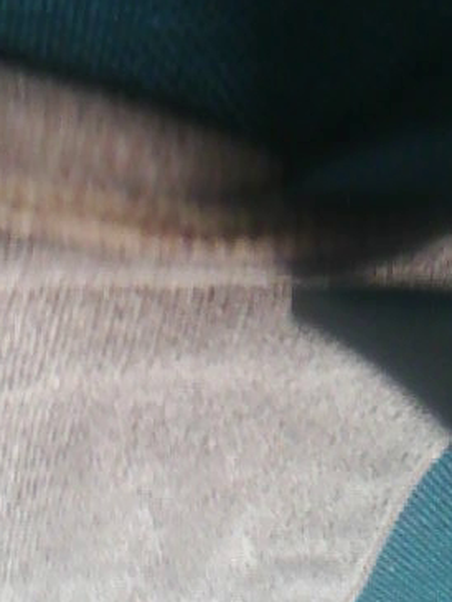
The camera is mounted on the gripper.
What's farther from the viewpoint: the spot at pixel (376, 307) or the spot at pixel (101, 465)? That would be the spot at pixel (101, 465).
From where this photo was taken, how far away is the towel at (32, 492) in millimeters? I'd say 133 mm.
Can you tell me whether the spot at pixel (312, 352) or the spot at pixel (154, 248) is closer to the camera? It's the spot at pixel (154, 248).
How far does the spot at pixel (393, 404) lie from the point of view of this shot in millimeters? The spot at pixel (393, 404) sits about 154 mm away.
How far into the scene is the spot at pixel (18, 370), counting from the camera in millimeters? 115 mm or so.
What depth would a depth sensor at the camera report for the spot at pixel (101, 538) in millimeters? Around 147 mm.
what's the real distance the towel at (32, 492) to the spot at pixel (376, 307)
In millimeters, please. They're about 69 mm apart.
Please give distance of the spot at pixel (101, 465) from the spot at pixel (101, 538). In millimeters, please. Roughly 19 mm in a straight line.
